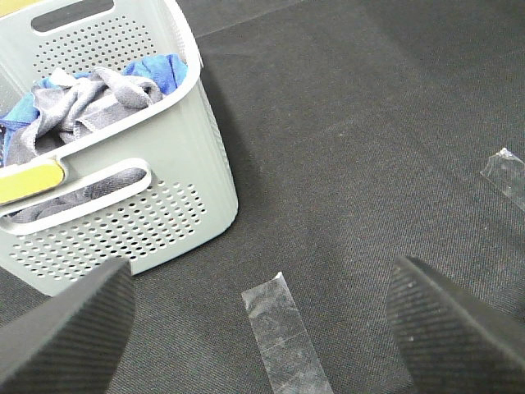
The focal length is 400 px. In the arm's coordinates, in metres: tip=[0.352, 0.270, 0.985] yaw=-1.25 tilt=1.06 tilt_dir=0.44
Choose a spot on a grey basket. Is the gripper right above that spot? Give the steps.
Grey basket: at (176, 189)
Spot straight below the gripper: below the picture
Error right in the picture ≈ -0.103 m
Error up in the picture ≈ 0.168 m
Picture right, in the arm's axes = (cos(yaw), sin(yaw)) = (cos(-1.25), sin(-1.25)) = (0.315, -0.949)
Picture up, in the arm's axes = (-sin(yaw), cos(yaw)) = (0.949, 0.315)
Move = error right × picture right + error up × picture up = -0.103 × (0.315, -0.949) + 0.168 × (0.949, 0.315) = (0.127, 0.151) m
Target = tip + move = (0.352, 0.270) + (0.127, 0.151) = (0.479, 0.421) m
Length of the move = √(0.127² + 0.151²) = 0.197 m
Lined up (within 0.02 m)? 0.197 ≥ 0.02, so no
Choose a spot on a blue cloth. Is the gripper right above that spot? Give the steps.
Blue cloth: at (166, 71)
Spot straight below the gripper: below the picture
Error right in the picture ≈ -0.152 m
Error up in the picture ≈ 0.378 m
Picture right, in the arm's axes = (cos(yaw), sin(yaw)) = (cos(-1.25), sin(-1.25)) = (0.315, -0.949)
Picture up, in the arm's axes = (-sin(yaw), cos(yaw)) = (0.949, 0.315)
Move = error right × picture right + error up × picture up = -0.152 × (0.315, -0.949) + 0.378 × (0.949, 0.315) = (0.311, 0.263) m
Target = tip + move = (0.352, 0.270) + (0.311, 0.263) = (0.663, 0.533) m
Length of the move = √(0.311² + 0.263²) = 0.407 m
Lined up (within 0.02 m)? 0.407 ≥ 0.02, so no
